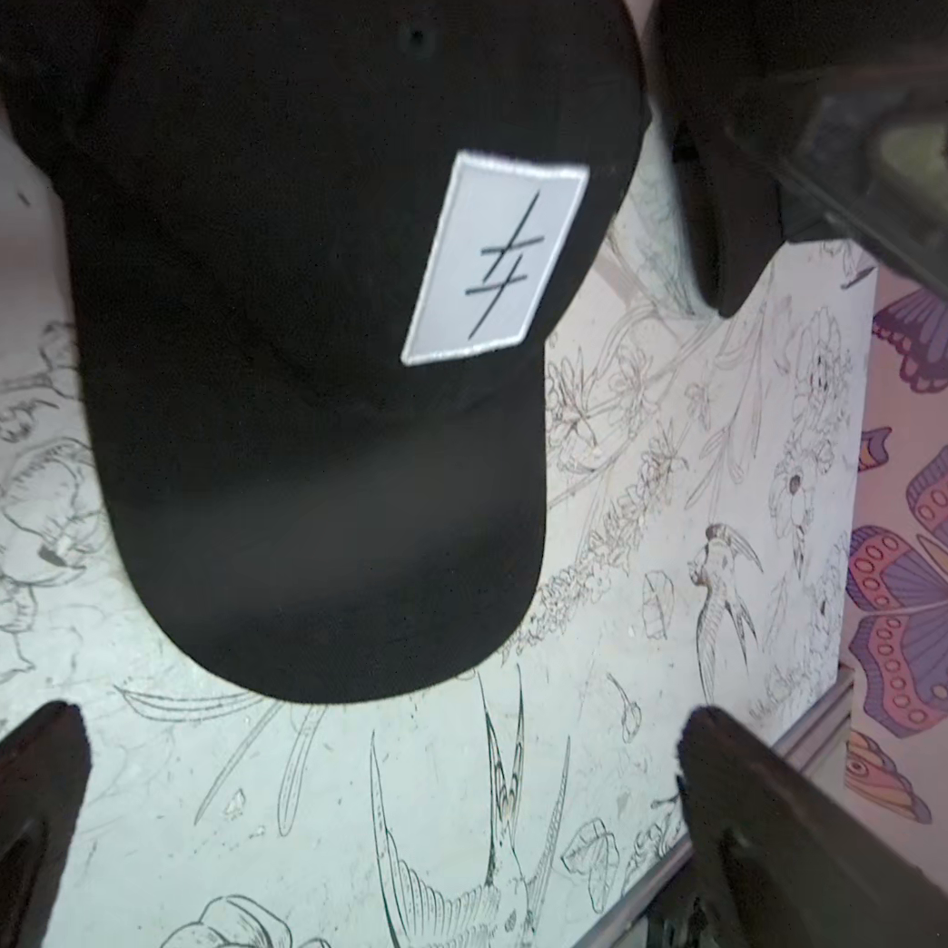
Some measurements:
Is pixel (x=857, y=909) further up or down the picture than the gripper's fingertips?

In the picture, pixel (x=857, y=909) appears further down.

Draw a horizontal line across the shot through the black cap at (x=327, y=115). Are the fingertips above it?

No.

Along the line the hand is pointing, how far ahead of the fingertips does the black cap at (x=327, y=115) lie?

Approx. 6.0 centimetres.

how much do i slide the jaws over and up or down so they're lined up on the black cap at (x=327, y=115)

1.1 centimetres to the left and 8.0 centimetres up, roughly.

